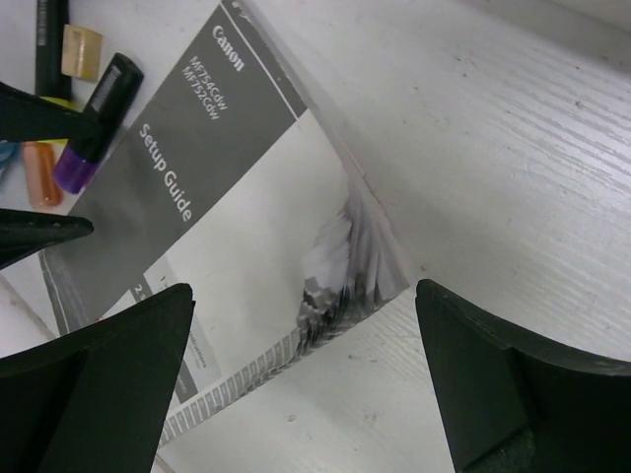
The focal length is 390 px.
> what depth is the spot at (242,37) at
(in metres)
0.202 m
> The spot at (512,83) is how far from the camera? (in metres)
0.157 m
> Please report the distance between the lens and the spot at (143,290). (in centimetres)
25.4 cm
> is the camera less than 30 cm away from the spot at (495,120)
Yes
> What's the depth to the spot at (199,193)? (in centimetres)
22.1 cm
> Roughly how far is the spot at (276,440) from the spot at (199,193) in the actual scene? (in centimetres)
15.6 cm
